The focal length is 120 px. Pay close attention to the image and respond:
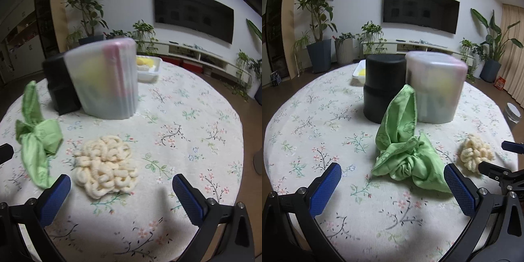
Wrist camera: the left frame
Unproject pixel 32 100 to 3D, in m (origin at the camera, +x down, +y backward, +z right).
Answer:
(-0.047, -0.131, -0.138)

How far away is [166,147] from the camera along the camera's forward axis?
17.0 centimetres

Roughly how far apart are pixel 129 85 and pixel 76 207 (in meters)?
0.181

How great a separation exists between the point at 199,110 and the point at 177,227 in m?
0.222

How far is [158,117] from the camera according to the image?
0.699 feet

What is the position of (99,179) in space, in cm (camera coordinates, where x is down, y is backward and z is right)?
(4.7, -11.0, -3.0)

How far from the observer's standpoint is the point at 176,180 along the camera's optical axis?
105 millimetres

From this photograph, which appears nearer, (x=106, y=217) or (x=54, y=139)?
(x=106, y=217)

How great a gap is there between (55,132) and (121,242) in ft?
0.551

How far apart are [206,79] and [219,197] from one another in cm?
193.8

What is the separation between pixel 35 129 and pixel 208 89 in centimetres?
42.6

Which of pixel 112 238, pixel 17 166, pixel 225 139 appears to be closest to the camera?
pixel 112 238

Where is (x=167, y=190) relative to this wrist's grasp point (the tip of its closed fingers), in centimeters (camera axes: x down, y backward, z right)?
(2.3, -0.2, 5.2)

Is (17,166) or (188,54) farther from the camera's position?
(188,54)

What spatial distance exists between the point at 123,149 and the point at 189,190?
83 mm

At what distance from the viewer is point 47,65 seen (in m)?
0.162

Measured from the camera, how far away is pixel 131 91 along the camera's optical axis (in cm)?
18.7

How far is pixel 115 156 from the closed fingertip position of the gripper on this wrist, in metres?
0.020

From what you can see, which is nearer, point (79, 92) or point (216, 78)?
point (79, 92)

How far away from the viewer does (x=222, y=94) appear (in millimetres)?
1269

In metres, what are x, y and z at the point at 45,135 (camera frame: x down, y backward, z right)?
(0.004, -0.141, -0.118)

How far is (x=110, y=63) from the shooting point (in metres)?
0.144

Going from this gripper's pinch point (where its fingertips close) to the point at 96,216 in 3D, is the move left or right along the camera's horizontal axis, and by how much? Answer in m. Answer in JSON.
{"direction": "left", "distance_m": 0.027}

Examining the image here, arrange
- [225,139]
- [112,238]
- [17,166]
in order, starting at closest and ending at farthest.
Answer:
[112,238] → [17,166] → [225,139]

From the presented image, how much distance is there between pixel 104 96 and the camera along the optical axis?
18.0 cm

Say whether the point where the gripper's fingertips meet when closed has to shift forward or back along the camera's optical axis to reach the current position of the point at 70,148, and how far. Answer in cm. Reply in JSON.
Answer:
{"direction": "forward", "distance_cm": 4.4}

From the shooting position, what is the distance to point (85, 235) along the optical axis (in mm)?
88
